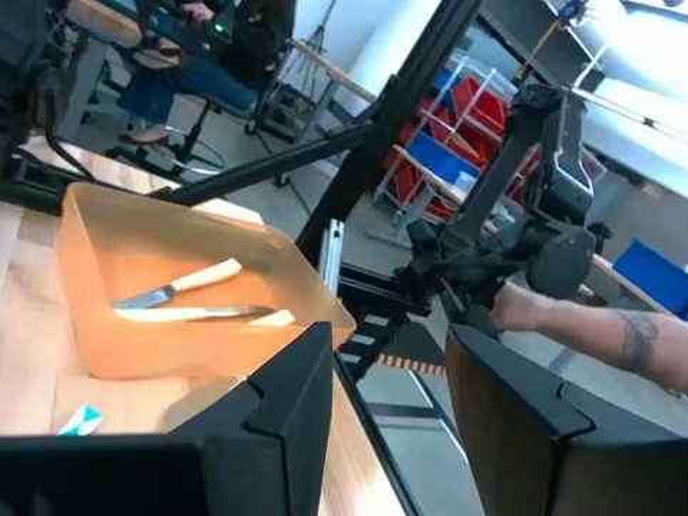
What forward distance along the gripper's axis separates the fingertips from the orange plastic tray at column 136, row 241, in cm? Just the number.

36

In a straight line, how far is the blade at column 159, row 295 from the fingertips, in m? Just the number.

0.38

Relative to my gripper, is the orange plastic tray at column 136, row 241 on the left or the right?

left

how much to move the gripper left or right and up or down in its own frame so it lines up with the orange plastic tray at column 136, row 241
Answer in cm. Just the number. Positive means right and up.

[-23, -9]

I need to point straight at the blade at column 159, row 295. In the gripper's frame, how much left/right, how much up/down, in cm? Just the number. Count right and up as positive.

[-19, -13]

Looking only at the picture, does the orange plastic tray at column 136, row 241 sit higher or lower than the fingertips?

higher

